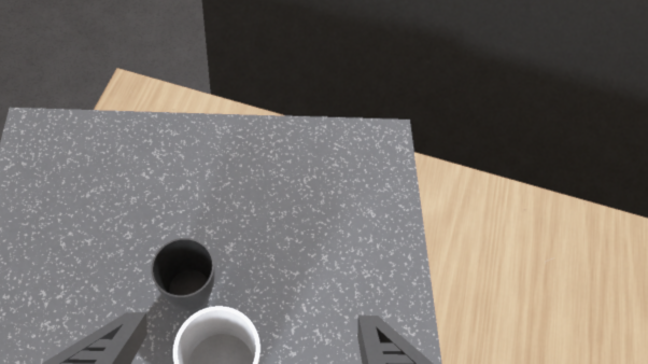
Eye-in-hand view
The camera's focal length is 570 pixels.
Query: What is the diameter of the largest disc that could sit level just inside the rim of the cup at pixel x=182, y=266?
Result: 0.045 m
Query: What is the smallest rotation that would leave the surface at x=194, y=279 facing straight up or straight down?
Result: 0 degrees
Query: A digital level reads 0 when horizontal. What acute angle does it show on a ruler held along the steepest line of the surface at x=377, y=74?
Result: 90 degrees
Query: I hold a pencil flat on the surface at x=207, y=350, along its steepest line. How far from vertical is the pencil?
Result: 90 degrees
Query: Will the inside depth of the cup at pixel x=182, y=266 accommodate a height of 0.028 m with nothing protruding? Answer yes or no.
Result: yes
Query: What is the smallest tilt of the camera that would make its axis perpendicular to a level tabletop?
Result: 28 degrees
